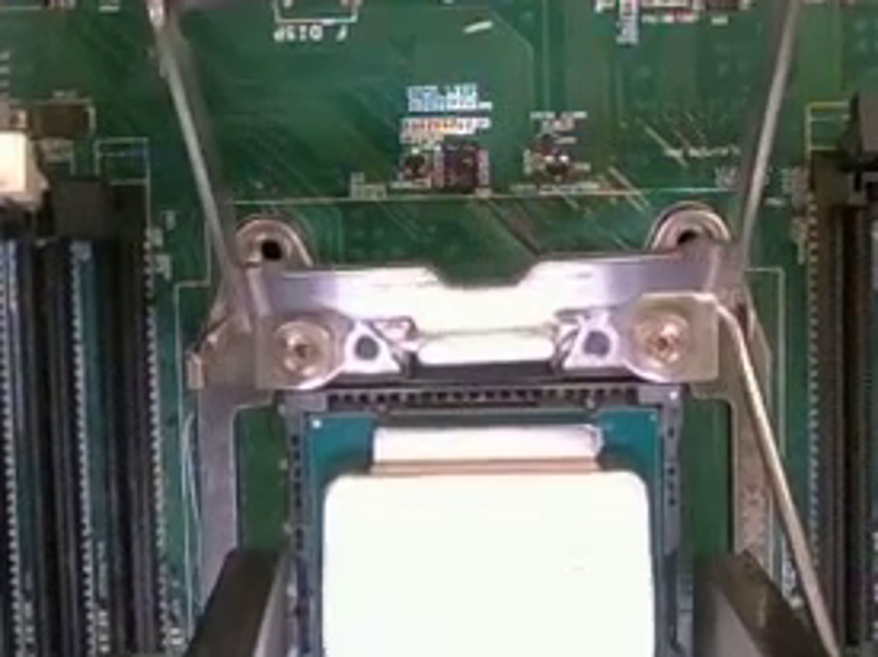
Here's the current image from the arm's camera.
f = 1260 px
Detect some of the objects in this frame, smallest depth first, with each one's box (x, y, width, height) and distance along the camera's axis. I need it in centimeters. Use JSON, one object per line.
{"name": "silver screw", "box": [632, 313, 58, 57], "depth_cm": 16.0}
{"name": "silver screw", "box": [275, 322, 60, 61], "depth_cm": 16.1}
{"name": "black memory slot", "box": [99, 188, 64, 466], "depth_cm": 16.7}

